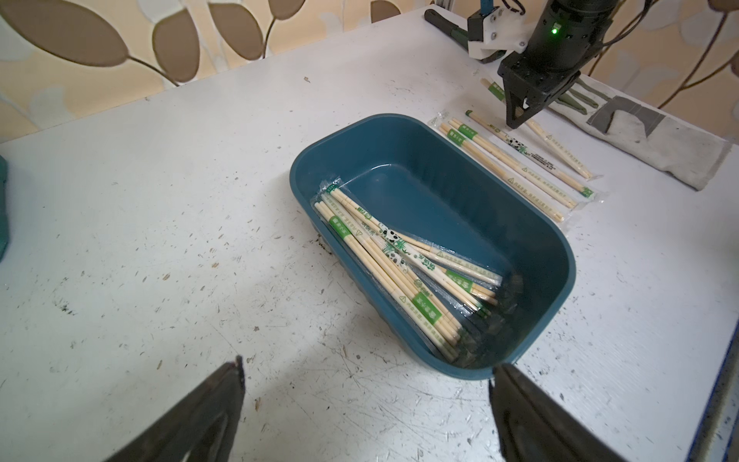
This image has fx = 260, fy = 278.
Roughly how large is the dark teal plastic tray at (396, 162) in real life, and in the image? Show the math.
Actual size ≈ 24.3 cm
Edge pixels: (318, 141), (537, 336)
Size in pixels = √((537 − 318)² + (336 − 141)²) = 293 px
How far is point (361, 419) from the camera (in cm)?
19.8
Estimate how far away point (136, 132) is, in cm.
36.5
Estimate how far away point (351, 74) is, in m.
0.46
